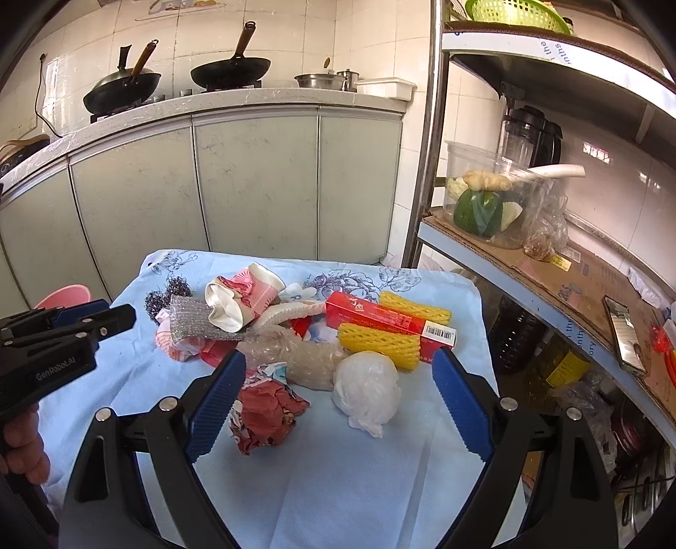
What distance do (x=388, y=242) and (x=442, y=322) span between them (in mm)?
999

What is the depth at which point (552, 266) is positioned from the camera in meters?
0.35

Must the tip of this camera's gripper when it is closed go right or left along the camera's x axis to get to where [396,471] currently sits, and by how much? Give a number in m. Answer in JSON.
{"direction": "right", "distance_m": 0.043}

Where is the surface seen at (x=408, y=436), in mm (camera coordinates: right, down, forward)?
(59, 133, 186)

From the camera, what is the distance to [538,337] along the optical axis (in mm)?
555

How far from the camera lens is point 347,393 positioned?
0.18 meters

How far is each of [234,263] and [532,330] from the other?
0.71 metres

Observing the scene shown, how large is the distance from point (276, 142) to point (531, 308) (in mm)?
767

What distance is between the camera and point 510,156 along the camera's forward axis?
494mm

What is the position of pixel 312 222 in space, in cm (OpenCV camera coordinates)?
(-9.5, -20.3, 92.1)

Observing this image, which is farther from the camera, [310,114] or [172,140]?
[310,114]

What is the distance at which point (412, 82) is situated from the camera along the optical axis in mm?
740

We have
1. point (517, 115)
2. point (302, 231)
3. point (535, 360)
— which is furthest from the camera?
point (302, 231)

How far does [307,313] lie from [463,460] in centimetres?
21.2

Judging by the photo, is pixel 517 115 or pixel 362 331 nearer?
pixel 362 331

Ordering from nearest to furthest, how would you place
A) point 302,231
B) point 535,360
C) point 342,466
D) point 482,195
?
point 342,466
point 482,195
point 535,360
point 302,231

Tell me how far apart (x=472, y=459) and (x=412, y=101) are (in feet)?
3.51

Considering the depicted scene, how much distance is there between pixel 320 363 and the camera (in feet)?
0.68

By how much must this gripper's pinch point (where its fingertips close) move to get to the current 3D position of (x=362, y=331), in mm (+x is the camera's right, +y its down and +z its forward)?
(20, 11, 100)

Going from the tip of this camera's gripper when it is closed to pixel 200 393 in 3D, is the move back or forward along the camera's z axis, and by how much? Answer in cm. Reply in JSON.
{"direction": "back", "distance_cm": 5.3}

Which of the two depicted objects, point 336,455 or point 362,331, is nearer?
point 336,455

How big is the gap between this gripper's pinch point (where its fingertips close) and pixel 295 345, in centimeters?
9.2

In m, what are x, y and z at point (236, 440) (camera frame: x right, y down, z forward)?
(-0.073, 0.116, 0.150)

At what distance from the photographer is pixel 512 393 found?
569 millimetres

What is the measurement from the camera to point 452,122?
71.1 cm

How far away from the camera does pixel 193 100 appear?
479 mm

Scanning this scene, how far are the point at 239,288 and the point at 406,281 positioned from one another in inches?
8.08
